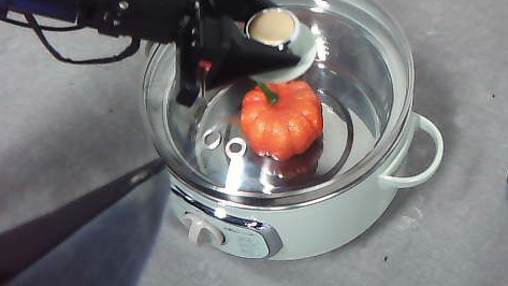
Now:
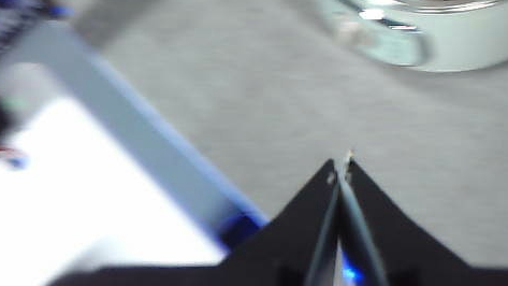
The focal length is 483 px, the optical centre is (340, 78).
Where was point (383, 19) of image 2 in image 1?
[231, 218]
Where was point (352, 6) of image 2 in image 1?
[200, 207]
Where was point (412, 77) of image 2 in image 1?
[267, 267]
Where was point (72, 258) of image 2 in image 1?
out of view
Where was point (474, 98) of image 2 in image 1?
[328, 281]
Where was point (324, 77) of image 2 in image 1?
[175, 277]
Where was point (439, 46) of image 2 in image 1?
[287, 238]
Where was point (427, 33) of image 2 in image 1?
[274, 227]
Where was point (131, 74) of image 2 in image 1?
out of view
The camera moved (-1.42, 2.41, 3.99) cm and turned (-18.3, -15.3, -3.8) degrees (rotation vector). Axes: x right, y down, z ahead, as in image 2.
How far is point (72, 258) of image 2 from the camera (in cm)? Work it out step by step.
In image 1: out of view, so can't triangulate
Depth by eye: about 46.7 cm
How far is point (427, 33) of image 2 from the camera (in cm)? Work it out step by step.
In image 1: (274, 227)
Lens distortion: small
Corrected for the turn = (274, 227) rotated by (18.3, 15.3, 3.8) degrees = (401, 67)
Disparity in y = 67 - 33 = 34 px
Pixels from centre = 67 - 78 = -11 px
Depth = (focal length * move down - pixels from centre * move ahead) / disparity = (483 * 2.41 - (-11) * 3.99) / 34 = (1164.03 - (-43.89)) / 34 = 1207.92 / 34 = 35.5 cm
